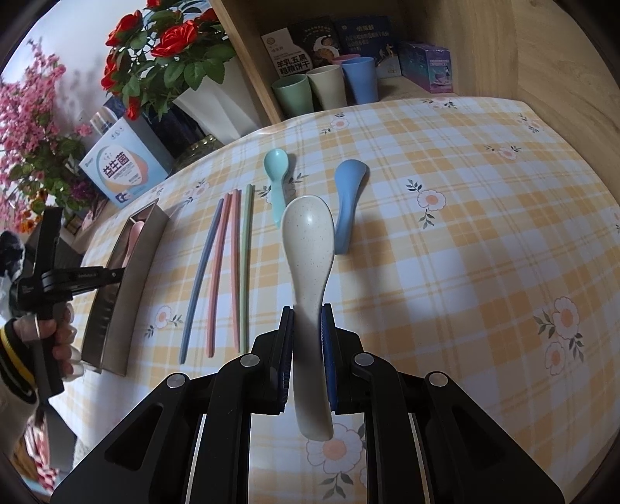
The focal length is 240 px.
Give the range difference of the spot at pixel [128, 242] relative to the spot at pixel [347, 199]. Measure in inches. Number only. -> 4.3
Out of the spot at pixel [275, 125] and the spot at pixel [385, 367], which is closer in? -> spot at pixel [385, 367]
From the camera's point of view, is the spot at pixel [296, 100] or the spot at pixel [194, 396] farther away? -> spot at pixel [296, 100]
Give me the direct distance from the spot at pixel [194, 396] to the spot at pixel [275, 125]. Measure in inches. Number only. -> 17.4
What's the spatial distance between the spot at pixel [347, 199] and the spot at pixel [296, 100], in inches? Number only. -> 11.4
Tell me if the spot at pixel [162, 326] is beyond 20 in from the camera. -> no
